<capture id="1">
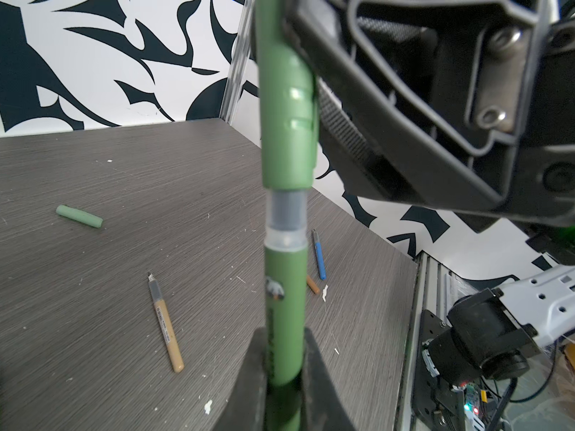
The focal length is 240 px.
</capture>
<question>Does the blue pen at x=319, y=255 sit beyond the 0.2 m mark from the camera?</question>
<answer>Yes</answer>
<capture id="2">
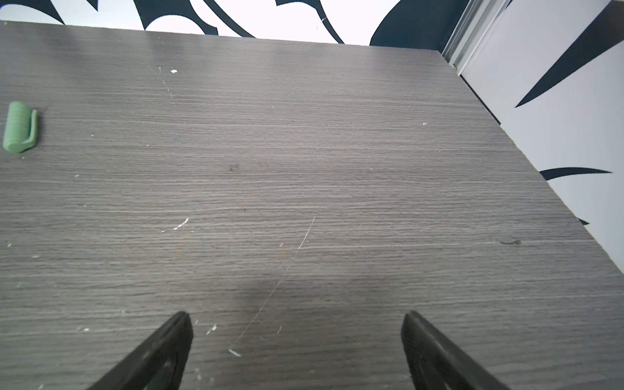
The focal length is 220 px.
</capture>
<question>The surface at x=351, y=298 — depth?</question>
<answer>0.142 m</answer>
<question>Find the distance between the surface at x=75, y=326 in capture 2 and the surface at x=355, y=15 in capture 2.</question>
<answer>0.474 m</answer>
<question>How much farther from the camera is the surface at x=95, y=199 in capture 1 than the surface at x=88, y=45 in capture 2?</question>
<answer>0.073 m</answer>
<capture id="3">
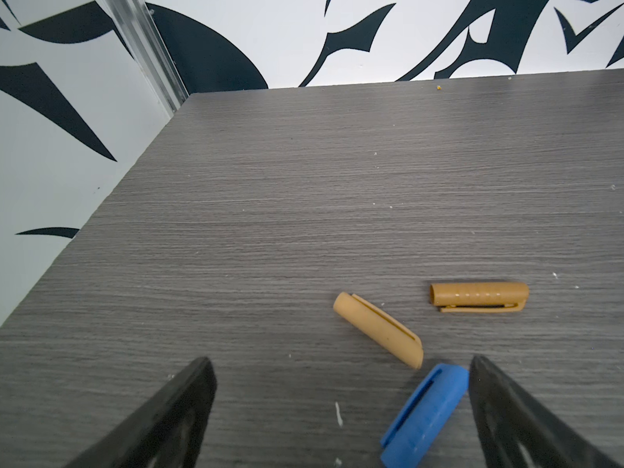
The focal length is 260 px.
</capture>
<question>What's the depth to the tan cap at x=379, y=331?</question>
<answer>0.153 m</answer>
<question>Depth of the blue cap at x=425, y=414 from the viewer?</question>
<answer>0.125 m</answer>
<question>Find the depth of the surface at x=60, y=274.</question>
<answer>0.242 m</answer>
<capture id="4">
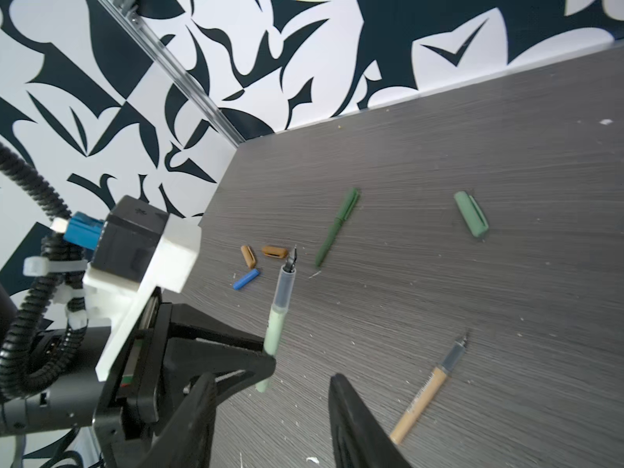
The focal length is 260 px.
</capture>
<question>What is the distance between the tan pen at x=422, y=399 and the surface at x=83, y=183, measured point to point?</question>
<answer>0.725 m</answer>
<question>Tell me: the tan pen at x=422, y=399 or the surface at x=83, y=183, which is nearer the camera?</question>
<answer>The tan pen at x=422, y=399</answer>
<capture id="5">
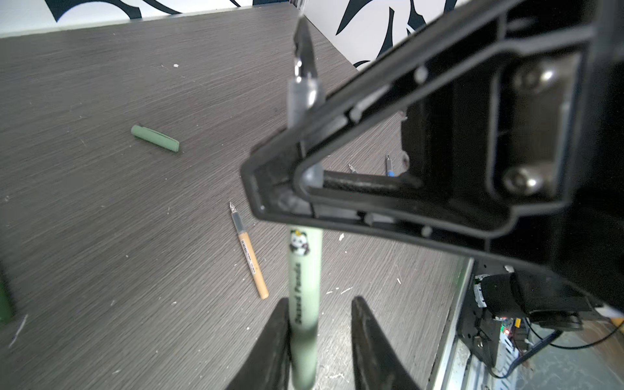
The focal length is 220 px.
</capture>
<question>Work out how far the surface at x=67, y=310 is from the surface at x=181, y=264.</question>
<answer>0.092 m</answer>
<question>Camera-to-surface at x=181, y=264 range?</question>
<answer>0.253 m</answer>
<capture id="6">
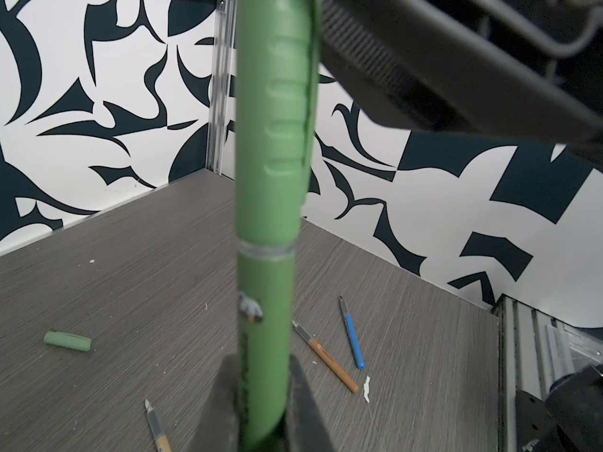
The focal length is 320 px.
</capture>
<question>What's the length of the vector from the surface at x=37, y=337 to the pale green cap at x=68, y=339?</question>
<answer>0.048 m</answer>
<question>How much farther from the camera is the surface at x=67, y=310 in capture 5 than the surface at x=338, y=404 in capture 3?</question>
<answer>0.059 m</answer>
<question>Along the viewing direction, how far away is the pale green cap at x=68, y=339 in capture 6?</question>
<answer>0.382 m</answer>
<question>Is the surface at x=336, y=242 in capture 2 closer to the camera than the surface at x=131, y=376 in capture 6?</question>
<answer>Yes</answer>
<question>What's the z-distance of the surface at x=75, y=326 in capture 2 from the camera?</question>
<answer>0.123 m</answer>
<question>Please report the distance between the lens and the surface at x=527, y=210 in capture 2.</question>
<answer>0.196 m</answer>
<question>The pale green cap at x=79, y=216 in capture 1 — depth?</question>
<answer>0.332 m</answer>
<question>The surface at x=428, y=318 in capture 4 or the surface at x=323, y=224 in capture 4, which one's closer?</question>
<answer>The surface at x=428, y=318 in capture 4</answer>
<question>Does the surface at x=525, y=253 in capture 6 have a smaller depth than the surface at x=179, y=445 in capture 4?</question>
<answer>No</answer>
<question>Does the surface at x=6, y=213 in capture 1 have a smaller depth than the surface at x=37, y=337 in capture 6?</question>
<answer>Yes</answer>
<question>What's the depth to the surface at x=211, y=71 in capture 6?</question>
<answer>0.759 m</answer>
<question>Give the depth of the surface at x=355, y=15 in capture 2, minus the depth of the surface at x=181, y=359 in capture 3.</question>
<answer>0.181 m</answer>
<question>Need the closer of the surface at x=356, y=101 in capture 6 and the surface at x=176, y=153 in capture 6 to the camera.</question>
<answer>The surface at x=356, y=101 in capture 6</answer>
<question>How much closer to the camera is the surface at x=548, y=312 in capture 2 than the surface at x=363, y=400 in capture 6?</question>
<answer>0.298 m</answer>
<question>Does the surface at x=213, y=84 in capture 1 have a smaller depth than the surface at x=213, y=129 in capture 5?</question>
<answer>No</answer>
